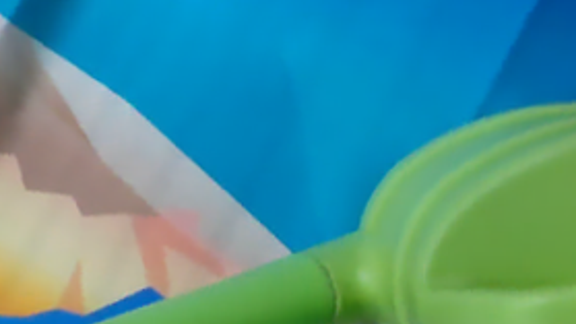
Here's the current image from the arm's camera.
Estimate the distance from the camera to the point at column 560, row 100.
18.2 inches
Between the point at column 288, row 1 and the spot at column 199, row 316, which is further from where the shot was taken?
the point at column 288, row 1
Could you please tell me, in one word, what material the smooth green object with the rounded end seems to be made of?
Plastic
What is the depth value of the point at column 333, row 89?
18.1 inches
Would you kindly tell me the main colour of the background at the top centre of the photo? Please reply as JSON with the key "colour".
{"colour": "blue"}
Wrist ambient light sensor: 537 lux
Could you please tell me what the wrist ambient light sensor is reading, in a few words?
It reads 537 lux.
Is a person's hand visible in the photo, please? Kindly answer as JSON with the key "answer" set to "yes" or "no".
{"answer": "no"}
